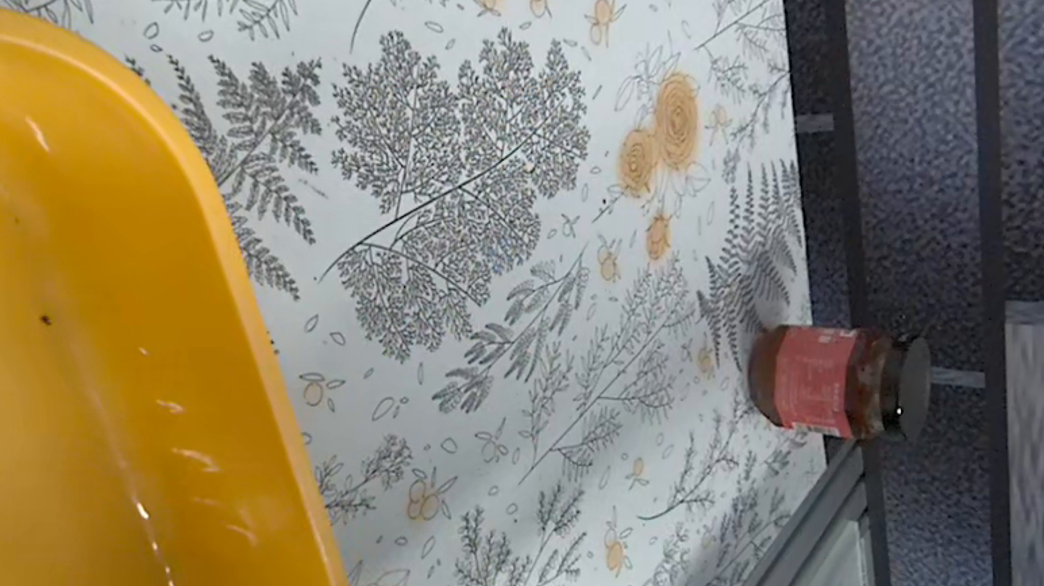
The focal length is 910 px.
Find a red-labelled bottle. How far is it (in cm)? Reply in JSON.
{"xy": [847, 384], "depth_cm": 48.7}
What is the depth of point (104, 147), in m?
0.195
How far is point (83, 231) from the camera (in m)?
0.221
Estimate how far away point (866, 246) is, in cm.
62.1
